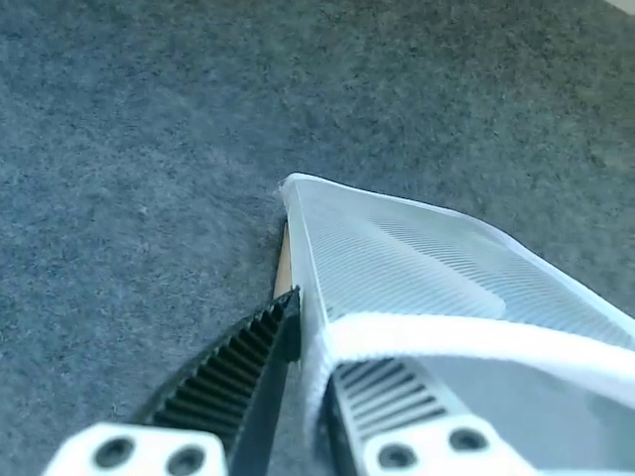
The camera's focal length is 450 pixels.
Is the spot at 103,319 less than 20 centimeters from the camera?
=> No.
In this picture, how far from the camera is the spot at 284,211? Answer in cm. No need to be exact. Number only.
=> 33
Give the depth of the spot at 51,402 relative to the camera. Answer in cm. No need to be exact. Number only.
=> 29
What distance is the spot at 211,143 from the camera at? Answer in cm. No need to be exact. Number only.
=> 33
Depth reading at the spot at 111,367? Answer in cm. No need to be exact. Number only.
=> 30
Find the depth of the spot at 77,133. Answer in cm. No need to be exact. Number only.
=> 32
